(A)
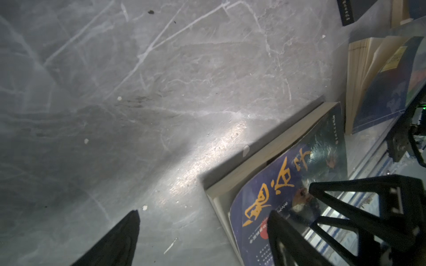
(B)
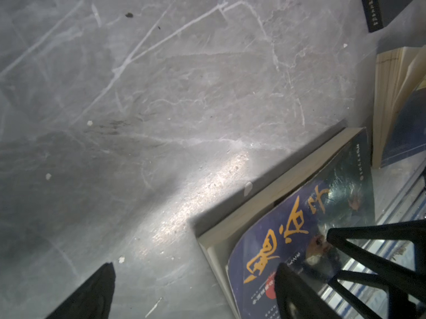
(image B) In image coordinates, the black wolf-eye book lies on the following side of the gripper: right.
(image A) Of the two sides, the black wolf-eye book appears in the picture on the right.
